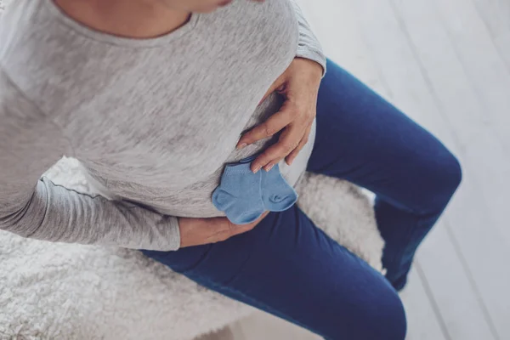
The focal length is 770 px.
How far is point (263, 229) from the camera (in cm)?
120.7
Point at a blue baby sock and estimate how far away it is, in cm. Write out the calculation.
Location: (240, 194)
Edge pixels: (236, 164), (242, 223)
Size in pixels = √((242 - 236)² + (223 - 164)²) = 59 px
Actual size ≈ 8.5 cm
Depth = focal length × actual size / size in pixels = 770 × 8.5 / 59 = 110.9 cm
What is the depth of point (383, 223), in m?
1.39
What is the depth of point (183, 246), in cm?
116.6
